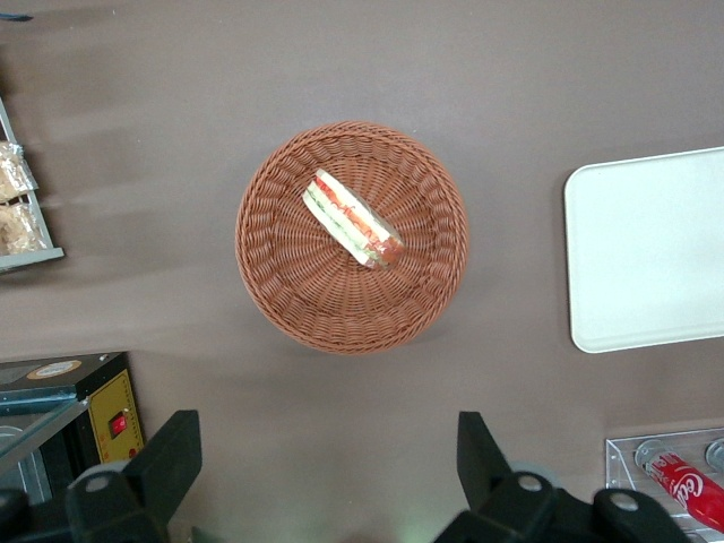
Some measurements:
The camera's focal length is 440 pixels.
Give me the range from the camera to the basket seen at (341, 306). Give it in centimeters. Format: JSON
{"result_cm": 60.9}
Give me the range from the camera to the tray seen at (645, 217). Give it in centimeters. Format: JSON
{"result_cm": 60.0}
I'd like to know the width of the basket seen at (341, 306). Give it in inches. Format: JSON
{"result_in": 11.3}
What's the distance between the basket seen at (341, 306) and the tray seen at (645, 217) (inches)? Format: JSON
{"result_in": 17.2}
